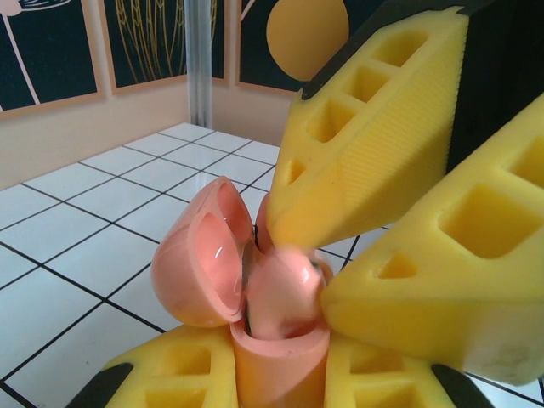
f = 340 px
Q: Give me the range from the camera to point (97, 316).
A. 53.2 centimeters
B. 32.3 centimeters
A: B
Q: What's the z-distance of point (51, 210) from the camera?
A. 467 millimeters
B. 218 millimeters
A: A
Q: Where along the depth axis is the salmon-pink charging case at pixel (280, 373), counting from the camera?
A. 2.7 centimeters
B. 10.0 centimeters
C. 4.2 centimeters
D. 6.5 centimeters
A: D
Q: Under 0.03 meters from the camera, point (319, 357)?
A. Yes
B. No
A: B
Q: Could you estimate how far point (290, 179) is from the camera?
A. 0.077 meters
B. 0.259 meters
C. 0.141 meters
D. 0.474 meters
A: A
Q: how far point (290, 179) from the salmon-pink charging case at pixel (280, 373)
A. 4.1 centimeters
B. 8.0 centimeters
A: A
